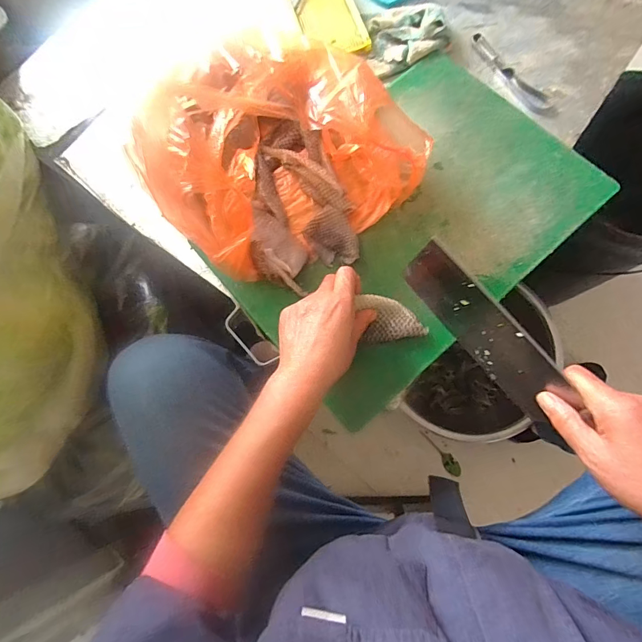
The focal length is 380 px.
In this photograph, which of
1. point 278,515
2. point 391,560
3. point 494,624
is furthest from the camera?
point 278,515

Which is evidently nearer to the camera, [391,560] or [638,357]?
[391,560]

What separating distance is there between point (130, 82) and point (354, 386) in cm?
56.1

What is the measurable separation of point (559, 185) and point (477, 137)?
124 millimetres

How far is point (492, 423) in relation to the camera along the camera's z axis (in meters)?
0.826

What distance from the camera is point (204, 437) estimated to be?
39.8cm

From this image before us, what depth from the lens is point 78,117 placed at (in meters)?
0.586

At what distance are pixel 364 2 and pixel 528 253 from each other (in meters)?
0.485

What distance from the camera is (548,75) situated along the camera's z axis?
0.564 m

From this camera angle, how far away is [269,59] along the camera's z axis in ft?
1.469

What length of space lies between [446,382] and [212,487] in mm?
631

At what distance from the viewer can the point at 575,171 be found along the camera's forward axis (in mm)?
497

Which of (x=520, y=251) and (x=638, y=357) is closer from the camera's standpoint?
(x=520, y=251)

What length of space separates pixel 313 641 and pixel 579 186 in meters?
0.557

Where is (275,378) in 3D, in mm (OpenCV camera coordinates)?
(-44, 55, 372)

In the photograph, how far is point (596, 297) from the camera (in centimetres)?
87.6

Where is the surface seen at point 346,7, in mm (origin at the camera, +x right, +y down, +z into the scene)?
(40, -482, 591)

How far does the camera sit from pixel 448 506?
15.26 inches

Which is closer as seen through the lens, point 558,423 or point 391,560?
point 391,560

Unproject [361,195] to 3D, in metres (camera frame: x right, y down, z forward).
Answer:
(0.053, -0.167, 0.512)

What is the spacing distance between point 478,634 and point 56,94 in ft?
2.645

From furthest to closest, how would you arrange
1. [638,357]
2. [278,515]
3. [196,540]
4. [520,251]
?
1. [638,357]
2. [520,251]
3. [278,515]
4. [196,540]

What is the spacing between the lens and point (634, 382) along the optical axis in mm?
838
